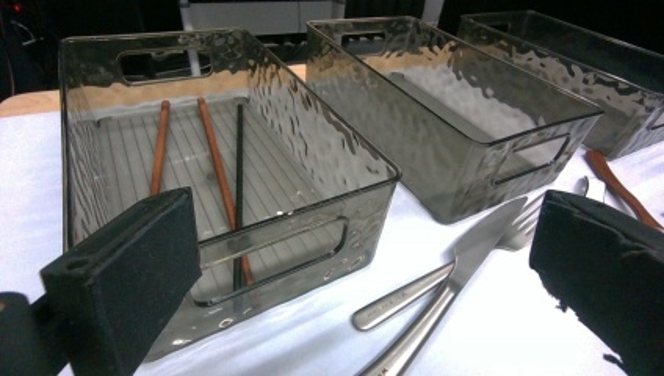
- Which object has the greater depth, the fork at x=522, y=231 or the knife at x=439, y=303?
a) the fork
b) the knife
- a
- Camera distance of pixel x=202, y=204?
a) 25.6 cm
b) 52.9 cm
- a
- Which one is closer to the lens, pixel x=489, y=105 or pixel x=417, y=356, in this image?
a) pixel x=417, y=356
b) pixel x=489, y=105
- a
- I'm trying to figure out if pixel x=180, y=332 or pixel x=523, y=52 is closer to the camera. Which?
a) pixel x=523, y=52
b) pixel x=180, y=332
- b
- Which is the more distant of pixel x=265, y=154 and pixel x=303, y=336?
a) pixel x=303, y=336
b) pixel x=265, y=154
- b
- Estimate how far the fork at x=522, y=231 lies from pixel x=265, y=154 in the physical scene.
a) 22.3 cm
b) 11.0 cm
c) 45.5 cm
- a
